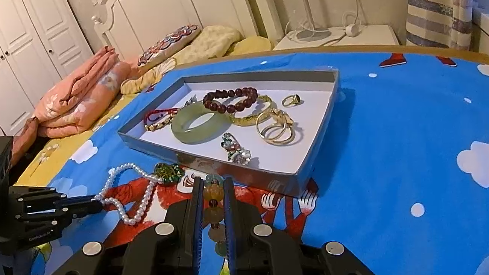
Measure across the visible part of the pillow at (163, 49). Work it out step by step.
True span ≈ 38.6 cm
Edges: (136, 68), (198, 25)
Span in the image = sqrt((198 - 136)^2 + (68 - 25)^2) = 75 px
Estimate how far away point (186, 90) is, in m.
0.442
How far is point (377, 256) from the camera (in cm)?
11.0
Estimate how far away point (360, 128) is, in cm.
20.7
